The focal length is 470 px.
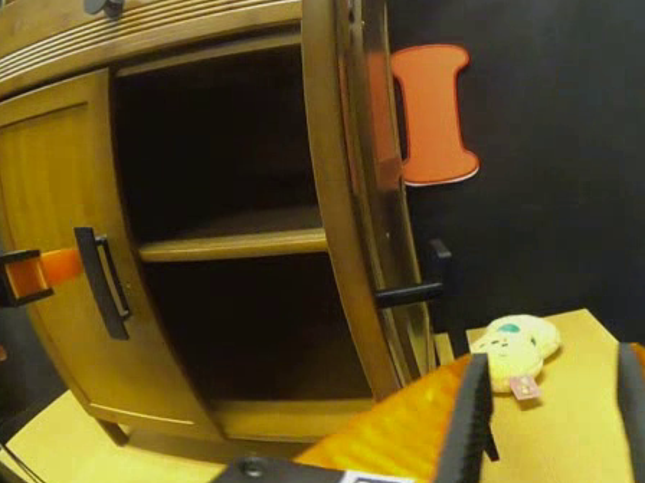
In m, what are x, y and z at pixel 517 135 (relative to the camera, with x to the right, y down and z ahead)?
(0.425, -0.265, 0.919)

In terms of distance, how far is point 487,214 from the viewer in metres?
0.987

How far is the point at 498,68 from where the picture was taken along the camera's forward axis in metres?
0.890

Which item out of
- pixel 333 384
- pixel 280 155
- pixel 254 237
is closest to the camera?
pixel 254 237

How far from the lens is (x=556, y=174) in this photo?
3.002 ft

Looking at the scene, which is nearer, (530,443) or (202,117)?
(530,443)

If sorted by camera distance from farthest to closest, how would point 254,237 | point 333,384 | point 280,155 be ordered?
point 280,155
point 333,384
point 254,237

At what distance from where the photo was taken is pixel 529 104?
2.925 feet

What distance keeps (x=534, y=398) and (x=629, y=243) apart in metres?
0.523

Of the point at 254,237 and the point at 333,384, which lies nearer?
the point at 254,237

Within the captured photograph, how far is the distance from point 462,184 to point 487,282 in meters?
0.272

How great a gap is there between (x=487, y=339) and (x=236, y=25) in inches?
27.42

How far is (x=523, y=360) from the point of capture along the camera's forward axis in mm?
718

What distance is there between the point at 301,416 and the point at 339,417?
2.16 inches

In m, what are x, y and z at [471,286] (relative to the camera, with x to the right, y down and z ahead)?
(0.345, 0.126, 1.050)

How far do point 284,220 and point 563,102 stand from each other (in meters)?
0.697

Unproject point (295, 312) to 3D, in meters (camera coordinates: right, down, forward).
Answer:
(-0.066, 0.171, 0.992)

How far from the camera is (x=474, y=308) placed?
1.065 metres

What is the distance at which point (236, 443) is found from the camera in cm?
59.7

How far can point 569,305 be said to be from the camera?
991mm

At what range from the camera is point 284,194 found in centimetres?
88.1

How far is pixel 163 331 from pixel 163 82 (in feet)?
1.177

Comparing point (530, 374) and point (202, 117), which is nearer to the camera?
point (530, 374)
